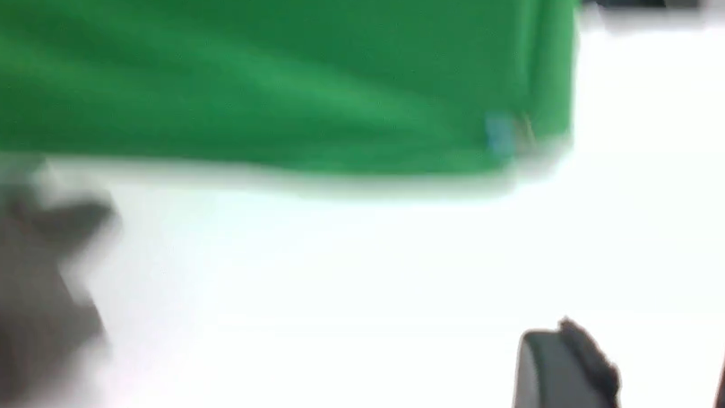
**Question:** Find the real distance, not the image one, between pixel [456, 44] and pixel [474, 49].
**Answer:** Looks like 1.5 centimetres.

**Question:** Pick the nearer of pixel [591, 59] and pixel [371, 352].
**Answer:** It's pixel [371, 352].

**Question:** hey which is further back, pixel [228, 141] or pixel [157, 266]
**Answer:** Pixel [228, 141] is farther.

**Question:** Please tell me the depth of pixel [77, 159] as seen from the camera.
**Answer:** I'd say 71.0 centimetres.

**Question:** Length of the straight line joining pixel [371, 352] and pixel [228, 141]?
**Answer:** They're about 28.4 centimetres apart.

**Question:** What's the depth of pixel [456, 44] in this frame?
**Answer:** Roughly 65.0 centimetres.

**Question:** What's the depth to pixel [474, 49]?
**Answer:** It's roughly 65.1 centimetres from the lens.

